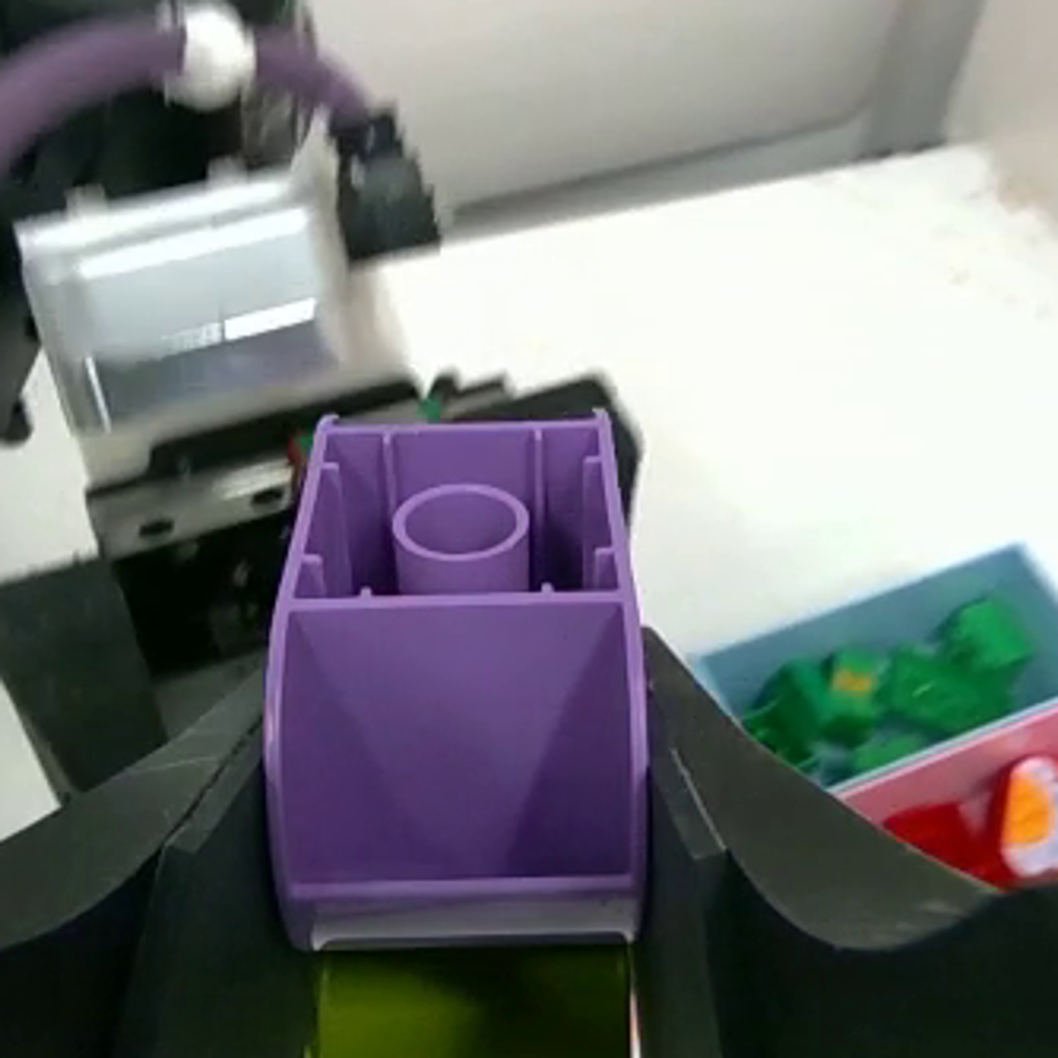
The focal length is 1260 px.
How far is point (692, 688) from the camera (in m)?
0.12
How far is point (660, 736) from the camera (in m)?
0.11
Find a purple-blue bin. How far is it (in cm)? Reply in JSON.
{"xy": [457, 749], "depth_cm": 11.1}
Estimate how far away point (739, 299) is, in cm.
74.4
